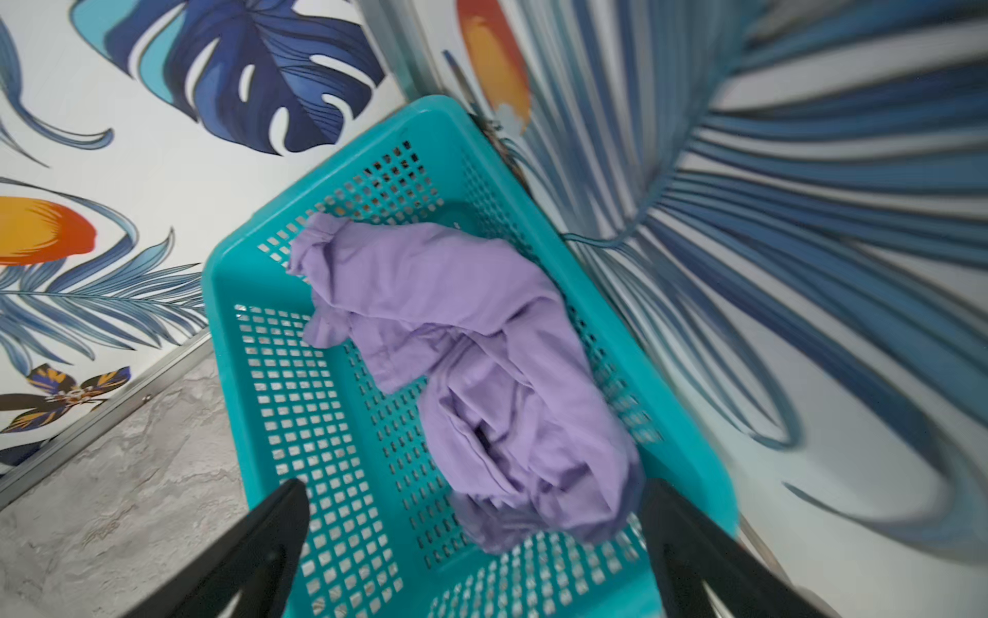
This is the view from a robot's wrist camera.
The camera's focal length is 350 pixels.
[request] If the photo were rotated 360 degrees, which side would the teal basket @ column 300, row 407 end up on, right or left?
[reply] Left.
[request] Which way should the wrist camera pan, right or left, to push the teal basket @ column 300, row 407 out of the image soonest?
[reply] Right.
